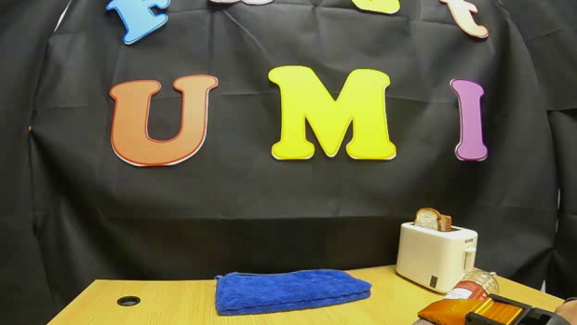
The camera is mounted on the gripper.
In the real scene, point (142,70) and point (355,44) are separated by 63.5 cm, point to point.
Between point (356,211) and point (207,302), the more distant from the lens is point (356,211).
Point (128,58) has a depth from the camera of 77.9 cm.
Between point (142,70) and point (71,269), the more distant from the lens is point (142,70).
